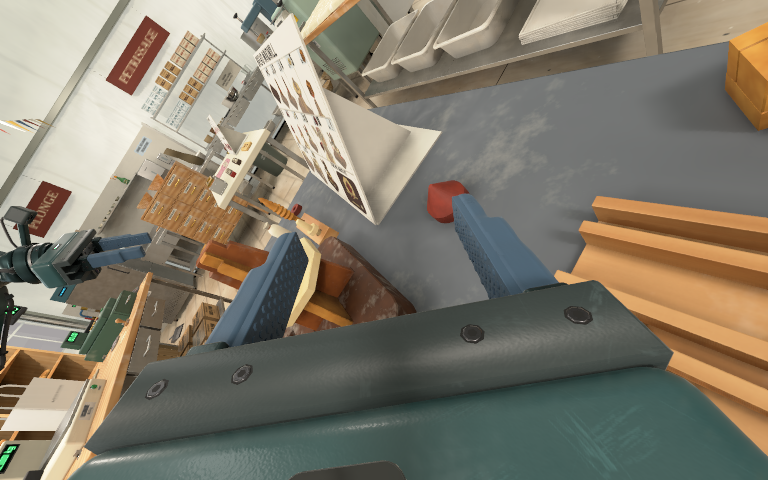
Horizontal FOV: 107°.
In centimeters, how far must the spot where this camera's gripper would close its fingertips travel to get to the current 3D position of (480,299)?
20.0

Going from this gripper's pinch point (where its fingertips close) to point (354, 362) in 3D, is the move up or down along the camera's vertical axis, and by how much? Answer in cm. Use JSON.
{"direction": "down", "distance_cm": 3.1}

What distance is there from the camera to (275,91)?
0.643 m

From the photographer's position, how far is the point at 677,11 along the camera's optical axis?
3.821 feet

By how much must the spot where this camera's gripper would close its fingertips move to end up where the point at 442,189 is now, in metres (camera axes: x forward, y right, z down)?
(0.209, 0.079, -0.059)

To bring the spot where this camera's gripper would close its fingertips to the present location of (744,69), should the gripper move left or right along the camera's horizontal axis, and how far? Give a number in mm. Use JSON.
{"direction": "right", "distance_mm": 257}

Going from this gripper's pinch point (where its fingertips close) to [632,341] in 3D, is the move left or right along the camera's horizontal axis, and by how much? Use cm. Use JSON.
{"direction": "right", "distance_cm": 4.7}

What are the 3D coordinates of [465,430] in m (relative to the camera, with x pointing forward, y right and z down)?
(0.043, 0.012, 0.029)

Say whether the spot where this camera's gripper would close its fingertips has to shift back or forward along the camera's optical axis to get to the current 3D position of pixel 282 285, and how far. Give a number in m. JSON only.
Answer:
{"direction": "back", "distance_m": 0.031}

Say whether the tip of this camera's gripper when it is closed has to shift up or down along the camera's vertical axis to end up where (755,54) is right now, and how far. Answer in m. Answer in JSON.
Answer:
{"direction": "up", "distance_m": 0.119}

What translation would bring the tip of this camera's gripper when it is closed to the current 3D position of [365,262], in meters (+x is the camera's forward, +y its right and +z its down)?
(0.295, -0.025, 0.041)

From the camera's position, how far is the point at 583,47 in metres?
1.414

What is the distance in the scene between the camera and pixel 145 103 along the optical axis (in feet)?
14.907

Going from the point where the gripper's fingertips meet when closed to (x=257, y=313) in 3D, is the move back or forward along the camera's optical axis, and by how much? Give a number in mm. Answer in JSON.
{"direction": "back", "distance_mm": 52}

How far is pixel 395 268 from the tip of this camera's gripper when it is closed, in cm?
27.0

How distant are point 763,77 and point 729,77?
0.050 metres

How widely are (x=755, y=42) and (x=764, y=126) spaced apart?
59mm

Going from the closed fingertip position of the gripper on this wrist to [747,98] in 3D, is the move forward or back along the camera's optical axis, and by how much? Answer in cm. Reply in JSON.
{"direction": "forward", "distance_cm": 5.5}

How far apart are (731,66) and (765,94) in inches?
1.70

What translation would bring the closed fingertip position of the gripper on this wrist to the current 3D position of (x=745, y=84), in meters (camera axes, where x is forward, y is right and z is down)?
(0.051, 0.264, -0.106)
